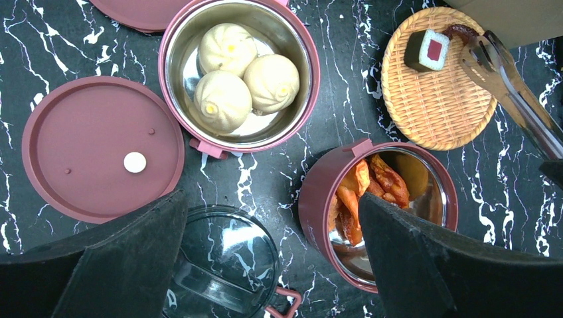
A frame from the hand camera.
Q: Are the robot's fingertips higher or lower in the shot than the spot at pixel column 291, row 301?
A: higher
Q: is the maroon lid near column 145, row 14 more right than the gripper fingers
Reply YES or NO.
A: NO
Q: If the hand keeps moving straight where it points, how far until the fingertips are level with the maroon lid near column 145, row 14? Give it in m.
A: about 0.215 meters
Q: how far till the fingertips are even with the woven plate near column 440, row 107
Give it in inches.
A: about 8.4 inches
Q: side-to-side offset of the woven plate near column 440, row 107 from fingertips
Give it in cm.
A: 21.8 centimeters right
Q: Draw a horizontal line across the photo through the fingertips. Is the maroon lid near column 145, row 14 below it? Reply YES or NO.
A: NO
